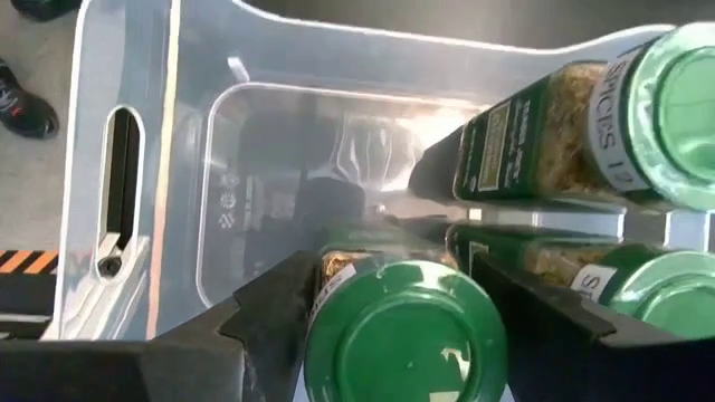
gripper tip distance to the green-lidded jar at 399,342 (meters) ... 0.04
